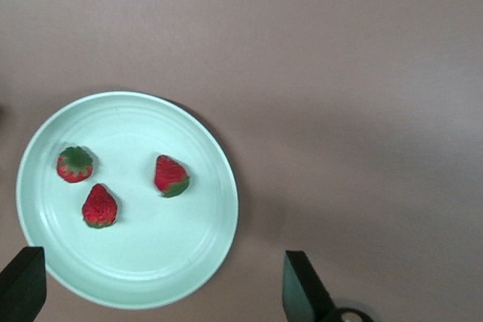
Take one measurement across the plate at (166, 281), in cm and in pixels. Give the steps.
Actual size ~ 19.8 cm
Opposite edges: (63, 106), (192, 292)
Size in pixels = sqrt((192 - 63)**2 + (292 - 106)**2) = 226 px
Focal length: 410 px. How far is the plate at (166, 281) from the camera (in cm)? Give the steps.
Depth = focal length * actual size / size in pixels = 410 * 19.8 / 226 = 35.9 cm
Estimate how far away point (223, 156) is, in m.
0.34
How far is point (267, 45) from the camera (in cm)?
34.7
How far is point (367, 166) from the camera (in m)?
0.35
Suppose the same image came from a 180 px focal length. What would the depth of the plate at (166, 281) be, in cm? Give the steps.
Depth = focal length * actual size / size in pixels = 180 * 19.8 / 226 = 15.8 cm
